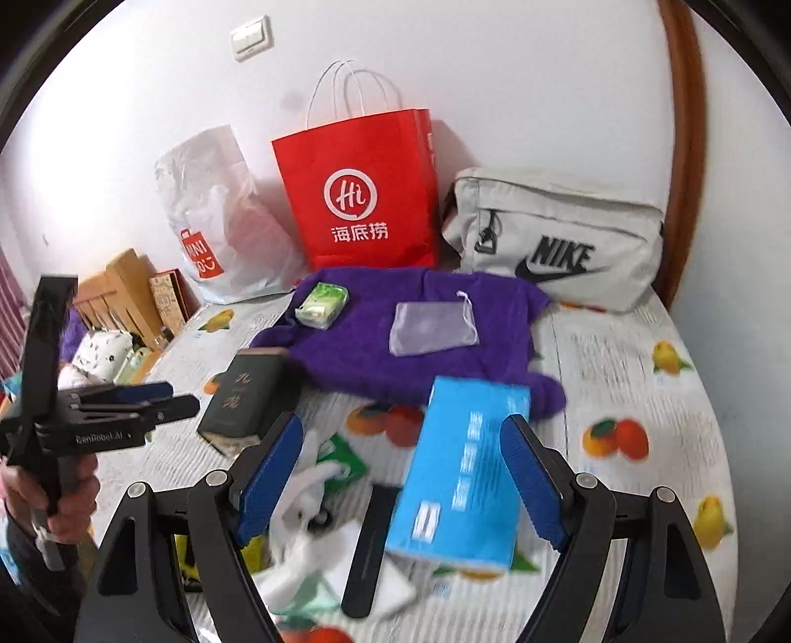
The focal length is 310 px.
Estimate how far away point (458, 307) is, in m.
0.41
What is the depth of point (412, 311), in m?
0.41
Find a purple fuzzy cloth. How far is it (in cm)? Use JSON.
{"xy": [354, 350], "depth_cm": 38.7}
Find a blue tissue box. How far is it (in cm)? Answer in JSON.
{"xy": [465, 475], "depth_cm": 19.8}
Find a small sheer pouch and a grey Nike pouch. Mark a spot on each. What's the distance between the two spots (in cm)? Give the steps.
Small sheer pouch: at (430, 320), depth ~ 39.4 cm
Grey Nike pouch: at (559, 237), depth ~ 36.0 cm
Difference across the image ~ 21.1 cm
Depth difference = 39.4 - 36.0 = 3.4 cm
Distance = sqrt(difference across the image**2 + depth difference**2) = sqrt(21.1**2 + 3.4**2) = 21.4 cm
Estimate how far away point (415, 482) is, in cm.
20.4
